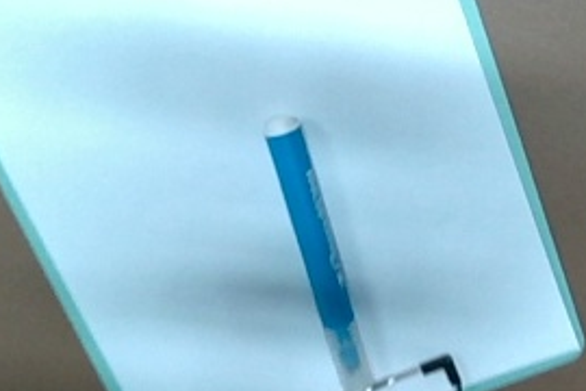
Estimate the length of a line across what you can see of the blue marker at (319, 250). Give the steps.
Actual size ≈ 13.5 cm
Endpoints: (280, 118), (360, 389)
Size in pixels = sqrt((360 - 280)^2 + (389 - 118)^2) = 283 px
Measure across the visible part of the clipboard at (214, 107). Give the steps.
Actual size ≈ 22.2 cm
Endpoints: (1, 185), (476, 12)
Size in pixels = sqrt((476 - 1)^2 + (185 - 12)^2) = 506 px
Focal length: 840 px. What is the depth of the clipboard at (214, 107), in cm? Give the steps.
Distance from the camera = focal length * actual size / size in pixels = 840 * 22.2 / 506 = 36.9 cm
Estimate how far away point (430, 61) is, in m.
0.364
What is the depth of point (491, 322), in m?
0.401
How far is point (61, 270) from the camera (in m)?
0.385
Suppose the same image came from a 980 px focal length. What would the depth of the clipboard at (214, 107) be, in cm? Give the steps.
Distance from the camera = focal length * actual size / size in pixels = 980 * 22.2 / 506 = 43.0 cm
